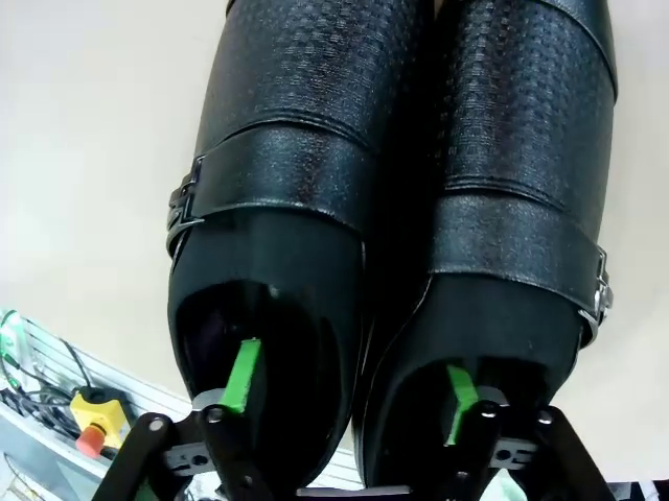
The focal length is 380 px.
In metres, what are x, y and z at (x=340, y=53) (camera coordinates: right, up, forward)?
(0.001, 0.058, 0.097)

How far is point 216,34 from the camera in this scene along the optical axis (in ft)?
0.51

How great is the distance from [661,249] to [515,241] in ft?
0.51

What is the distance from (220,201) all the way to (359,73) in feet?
0.17

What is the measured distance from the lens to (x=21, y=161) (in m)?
0.20

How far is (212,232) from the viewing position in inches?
3.90

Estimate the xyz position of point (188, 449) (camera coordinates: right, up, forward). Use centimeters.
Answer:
(-3.9, -5.1, 8.6)

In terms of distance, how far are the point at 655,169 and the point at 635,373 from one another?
133 mm

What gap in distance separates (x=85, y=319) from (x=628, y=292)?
1.187ft

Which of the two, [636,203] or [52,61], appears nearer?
[636,203]

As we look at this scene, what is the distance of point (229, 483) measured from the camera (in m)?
0.07

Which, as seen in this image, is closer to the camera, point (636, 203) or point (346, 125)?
point (346, 125)

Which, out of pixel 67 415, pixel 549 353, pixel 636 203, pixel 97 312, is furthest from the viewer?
pixel 67 415

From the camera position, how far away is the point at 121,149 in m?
0.18

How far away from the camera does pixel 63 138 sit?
7.43 inches

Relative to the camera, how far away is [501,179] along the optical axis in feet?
0.28

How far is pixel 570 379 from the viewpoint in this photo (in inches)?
7.60
